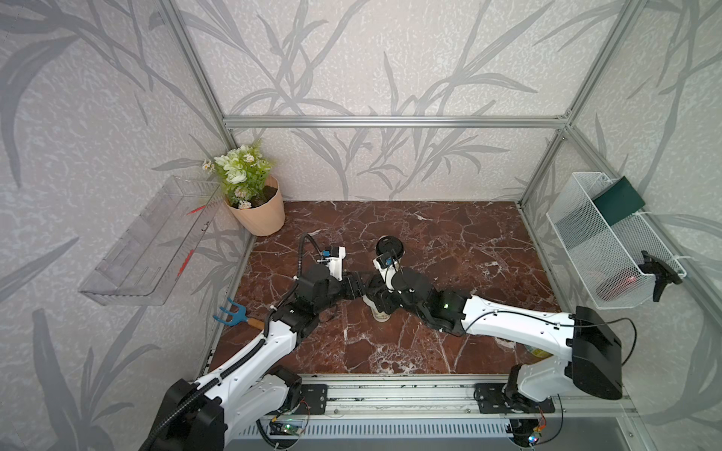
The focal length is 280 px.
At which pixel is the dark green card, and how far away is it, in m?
(619, 200), 0.739 m
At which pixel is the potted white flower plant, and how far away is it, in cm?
(254, 195), 105.7 cm
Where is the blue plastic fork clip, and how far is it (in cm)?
(239, 317), 90.2 cm
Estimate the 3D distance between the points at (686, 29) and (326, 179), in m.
1.099
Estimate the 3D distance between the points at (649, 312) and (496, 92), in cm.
75.2
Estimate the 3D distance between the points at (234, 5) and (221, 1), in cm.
3.3
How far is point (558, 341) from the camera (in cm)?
43.6
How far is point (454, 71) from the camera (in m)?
0.863
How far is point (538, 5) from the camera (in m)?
0.733
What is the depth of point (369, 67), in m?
0.848
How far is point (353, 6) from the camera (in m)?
0.734
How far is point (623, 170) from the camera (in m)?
0.774
